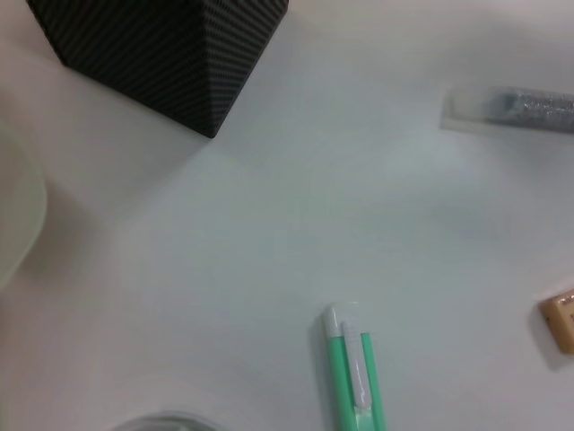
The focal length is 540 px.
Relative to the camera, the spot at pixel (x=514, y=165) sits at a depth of 9.1 inches.
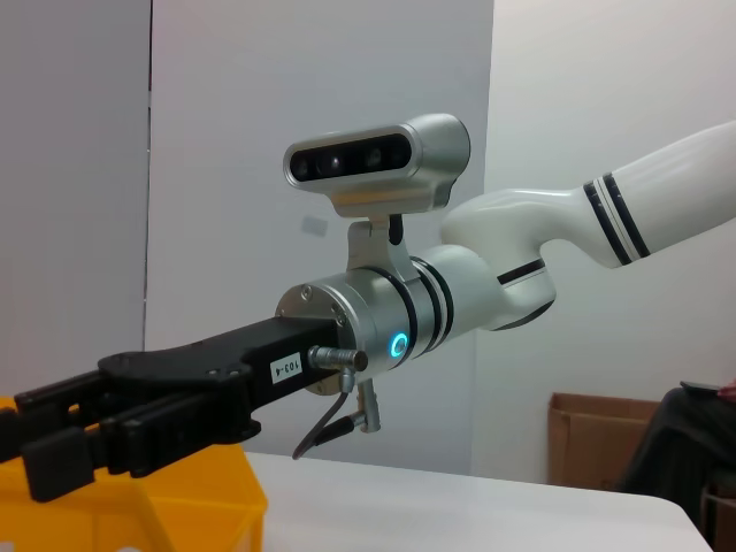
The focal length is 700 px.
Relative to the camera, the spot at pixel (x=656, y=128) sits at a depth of 93.0 inches.
